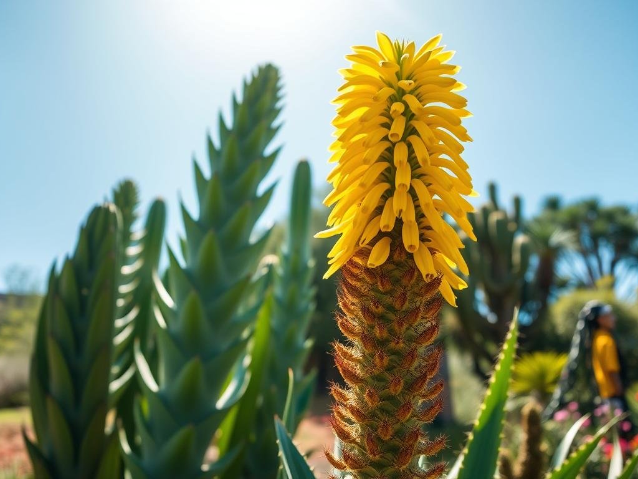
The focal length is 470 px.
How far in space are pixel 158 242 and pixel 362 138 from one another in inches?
102

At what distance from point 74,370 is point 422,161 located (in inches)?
68.2

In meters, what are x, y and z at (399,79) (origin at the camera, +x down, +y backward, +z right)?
(-0.38, -1.12, 0.19)

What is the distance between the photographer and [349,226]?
1.07 m

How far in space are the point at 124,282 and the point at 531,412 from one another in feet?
9.52

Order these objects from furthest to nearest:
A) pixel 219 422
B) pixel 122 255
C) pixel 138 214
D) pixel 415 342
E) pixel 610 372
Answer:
pixel 610 372
pixel 138 214
pixel 122 255
pixel 219 422
pixel 415 342

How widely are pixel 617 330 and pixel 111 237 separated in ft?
50.6

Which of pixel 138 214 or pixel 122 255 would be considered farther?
pixel 138 214

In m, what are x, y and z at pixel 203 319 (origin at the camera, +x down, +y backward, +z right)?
(0.34, -2.01, -0.50)

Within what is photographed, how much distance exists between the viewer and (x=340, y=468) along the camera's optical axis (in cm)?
102

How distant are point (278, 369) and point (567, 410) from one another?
22.5 ft

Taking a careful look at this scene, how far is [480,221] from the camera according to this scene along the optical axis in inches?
565

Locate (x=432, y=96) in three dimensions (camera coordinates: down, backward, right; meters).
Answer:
(-0.33, -1.08, 0.26)

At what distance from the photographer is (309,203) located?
11.2ft

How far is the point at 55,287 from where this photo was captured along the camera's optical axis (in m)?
2.04

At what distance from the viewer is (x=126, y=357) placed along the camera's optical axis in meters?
2.88

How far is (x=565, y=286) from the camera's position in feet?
102

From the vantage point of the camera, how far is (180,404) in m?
1.94

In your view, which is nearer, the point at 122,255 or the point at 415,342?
the point at 415,342

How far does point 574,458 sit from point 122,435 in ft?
6.77

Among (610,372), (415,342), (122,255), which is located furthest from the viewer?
(610,372)

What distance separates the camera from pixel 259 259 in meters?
2.36

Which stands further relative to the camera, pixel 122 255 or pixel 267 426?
pixel 122 255
